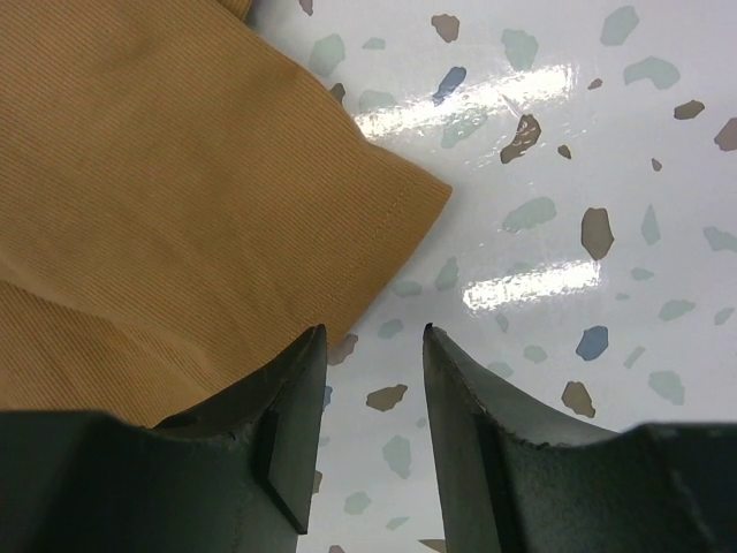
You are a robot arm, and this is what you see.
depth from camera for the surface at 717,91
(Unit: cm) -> 16.2 centimeters
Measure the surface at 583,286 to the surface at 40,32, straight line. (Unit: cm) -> 22.3 centimeters
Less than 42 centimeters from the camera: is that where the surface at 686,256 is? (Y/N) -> Y
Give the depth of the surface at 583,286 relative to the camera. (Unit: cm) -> 18.2 centimeters
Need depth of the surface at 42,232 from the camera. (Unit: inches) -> 6.7 inches
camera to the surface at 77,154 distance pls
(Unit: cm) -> 16.5 centimeters
